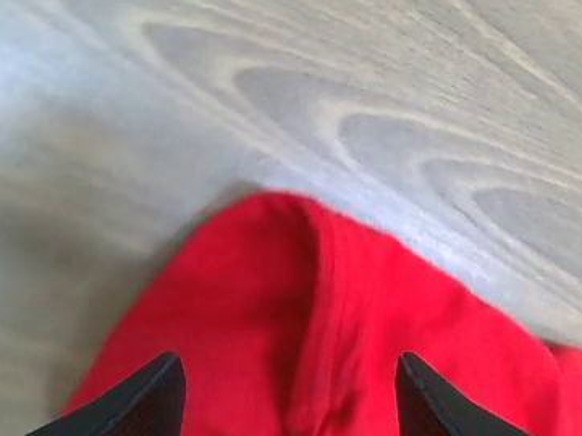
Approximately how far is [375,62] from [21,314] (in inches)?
5.07

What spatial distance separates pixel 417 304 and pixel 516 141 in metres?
0.070

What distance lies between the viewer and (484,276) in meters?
0.227

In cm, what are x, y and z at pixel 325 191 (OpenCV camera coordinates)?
(1.1, -0.8, 20.1)

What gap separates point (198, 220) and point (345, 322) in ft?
0.186

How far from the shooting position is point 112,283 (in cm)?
18.0

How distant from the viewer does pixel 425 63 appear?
0.691 ft

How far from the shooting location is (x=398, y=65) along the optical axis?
20.7 cm

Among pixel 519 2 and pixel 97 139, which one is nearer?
pixel 97 139

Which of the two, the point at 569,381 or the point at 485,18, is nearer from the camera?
the point at 485,18

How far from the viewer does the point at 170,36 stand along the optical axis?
0.180 meters

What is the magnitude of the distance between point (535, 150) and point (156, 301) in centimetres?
14.5

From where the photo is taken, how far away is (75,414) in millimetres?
104

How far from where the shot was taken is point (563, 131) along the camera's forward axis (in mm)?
234

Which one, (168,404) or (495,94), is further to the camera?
(495,94)

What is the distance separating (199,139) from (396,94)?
6.6 cm

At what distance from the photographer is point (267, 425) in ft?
0.651

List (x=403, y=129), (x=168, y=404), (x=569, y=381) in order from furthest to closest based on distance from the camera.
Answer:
(x=569, y=381)
(x=403, y=129)
(x=168, y=404)

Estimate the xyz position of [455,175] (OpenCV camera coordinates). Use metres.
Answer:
(0.056, -0.014, 0.219)

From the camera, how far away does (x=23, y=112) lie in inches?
6.64

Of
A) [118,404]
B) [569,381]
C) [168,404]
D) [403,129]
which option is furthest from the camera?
[569,381]

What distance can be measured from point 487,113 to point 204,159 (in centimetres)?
10.1

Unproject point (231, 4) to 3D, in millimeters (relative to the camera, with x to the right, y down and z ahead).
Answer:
(-16, -60, 186)
